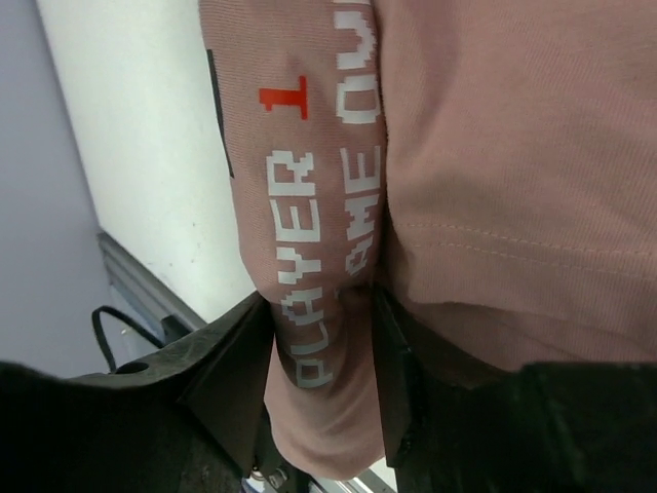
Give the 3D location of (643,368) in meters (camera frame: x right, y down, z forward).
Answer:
(0.026, 0.011, 0.034)

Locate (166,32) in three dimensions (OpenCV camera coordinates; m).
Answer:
(-0.096, -0.120, 0.225)

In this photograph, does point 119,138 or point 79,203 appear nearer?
point 119,138

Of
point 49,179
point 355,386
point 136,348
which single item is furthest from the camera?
point 136,348

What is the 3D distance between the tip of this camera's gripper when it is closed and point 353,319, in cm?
1.8

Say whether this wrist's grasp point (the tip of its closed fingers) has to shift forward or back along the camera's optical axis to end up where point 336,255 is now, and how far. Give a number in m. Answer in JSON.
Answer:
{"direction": "back", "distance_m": 0.032}

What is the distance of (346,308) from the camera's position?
132mm

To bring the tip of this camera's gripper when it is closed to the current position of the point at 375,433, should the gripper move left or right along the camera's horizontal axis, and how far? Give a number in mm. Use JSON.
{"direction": "right", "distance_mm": 20}

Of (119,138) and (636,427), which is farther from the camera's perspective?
(119,138)

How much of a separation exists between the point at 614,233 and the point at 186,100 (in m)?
0.224

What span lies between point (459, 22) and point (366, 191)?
49 millimetres

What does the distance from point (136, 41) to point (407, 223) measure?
0.237 metres

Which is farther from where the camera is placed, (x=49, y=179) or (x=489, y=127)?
(x=49, y=179)

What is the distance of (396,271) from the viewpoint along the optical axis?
14.0cm

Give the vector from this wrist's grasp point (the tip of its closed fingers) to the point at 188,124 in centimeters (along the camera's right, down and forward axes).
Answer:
(-8.4, -9.0, 9.3)

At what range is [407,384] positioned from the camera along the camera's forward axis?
0.250ft

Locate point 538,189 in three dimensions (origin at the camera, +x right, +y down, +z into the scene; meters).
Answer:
(0.050, -0.014, 0.099)

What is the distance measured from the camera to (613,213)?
8.9cm

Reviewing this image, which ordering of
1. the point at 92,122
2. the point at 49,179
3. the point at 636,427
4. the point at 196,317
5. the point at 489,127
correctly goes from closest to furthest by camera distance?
the point at 636,427 → the point at 489,127 → the point at 196,317 → the point at 92,122 → the point at 49,179

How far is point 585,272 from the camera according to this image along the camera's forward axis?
0.317 feet

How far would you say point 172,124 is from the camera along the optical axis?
0.257 metres

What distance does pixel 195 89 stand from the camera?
0.730 ft

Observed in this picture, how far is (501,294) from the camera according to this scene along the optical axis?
0.114 meters

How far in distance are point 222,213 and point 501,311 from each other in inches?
7.04

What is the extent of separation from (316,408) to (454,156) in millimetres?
98

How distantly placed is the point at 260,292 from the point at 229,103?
5.6cm

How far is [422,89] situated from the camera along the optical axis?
0.108 metres
